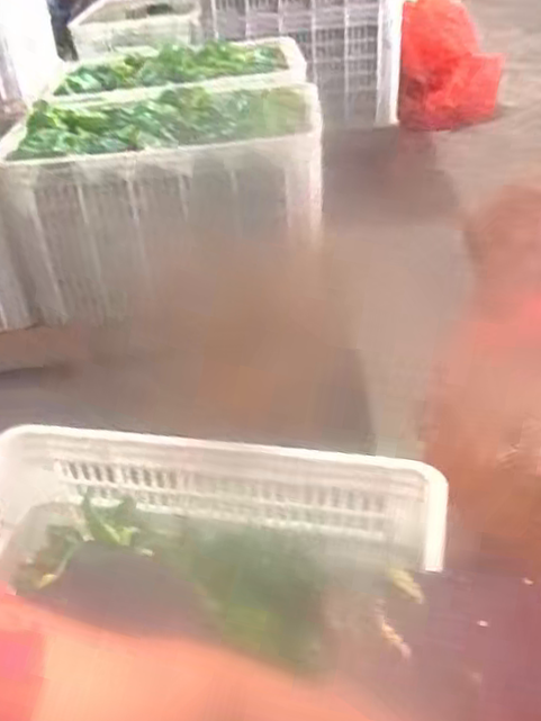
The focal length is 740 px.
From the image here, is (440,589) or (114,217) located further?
(114,217)

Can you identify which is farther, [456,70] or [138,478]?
[456,70]

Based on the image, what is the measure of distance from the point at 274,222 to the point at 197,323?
21.0cm

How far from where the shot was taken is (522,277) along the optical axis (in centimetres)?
149.9

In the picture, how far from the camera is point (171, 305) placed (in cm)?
127.2

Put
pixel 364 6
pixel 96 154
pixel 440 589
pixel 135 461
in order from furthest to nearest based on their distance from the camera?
1. pixel 364 6
2. pixel 96 154
3. pixel 135 461
4. pixel 440 589

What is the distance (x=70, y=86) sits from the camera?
4.965ft

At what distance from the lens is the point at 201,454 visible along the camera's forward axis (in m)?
0.828

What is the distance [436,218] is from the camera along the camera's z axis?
197.2 centimetres

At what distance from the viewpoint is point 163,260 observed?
1.246m

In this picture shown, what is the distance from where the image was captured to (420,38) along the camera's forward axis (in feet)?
7.947

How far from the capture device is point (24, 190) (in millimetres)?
1202

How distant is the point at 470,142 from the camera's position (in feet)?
7.972

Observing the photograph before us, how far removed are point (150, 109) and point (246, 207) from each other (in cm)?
29.0

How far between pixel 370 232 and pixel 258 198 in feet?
2.846

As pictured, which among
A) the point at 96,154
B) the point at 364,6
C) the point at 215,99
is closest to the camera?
the point at 96,154

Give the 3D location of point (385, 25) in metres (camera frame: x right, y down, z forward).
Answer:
(0.276, -0.800, 1.977)

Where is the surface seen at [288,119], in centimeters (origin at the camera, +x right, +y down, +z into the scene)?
(2.6, -36.7, 123.4)

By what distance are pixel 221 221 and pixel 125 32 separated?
3.584 feet

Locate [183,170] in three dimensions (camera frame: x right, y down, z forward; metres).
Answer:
(-0.133, -0.280, 1.173)

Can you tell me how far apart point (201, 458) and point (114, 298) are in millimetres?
519

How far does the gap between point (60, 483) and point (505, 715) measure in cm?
61.9

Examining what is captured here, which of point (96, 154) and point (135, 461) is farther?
point (96, 154)
